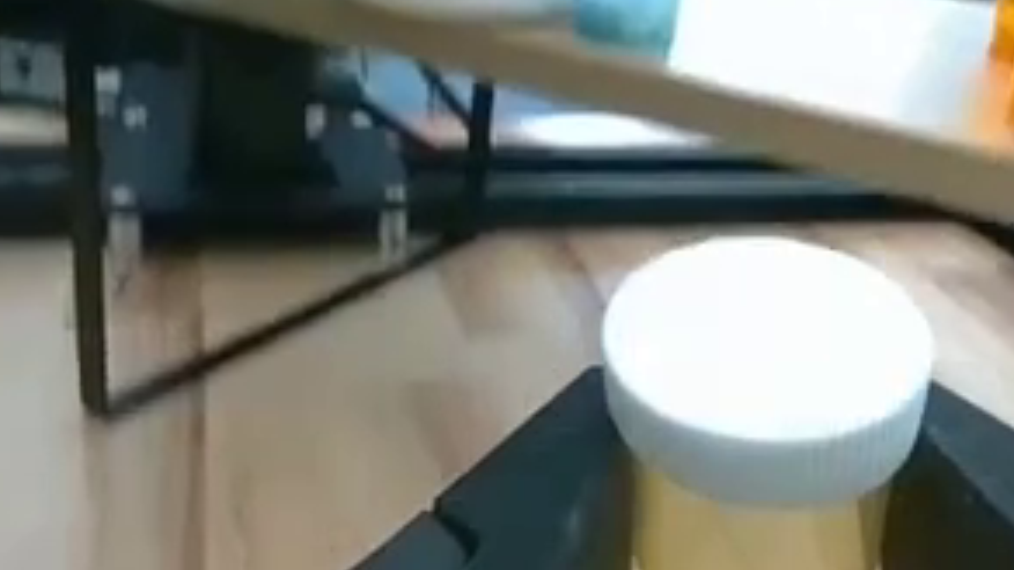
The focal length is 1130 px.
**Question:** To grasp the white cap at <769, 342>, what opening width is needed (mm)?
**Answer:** 25

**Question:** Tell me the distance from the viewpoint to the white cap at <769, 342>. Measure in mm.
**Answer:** 91

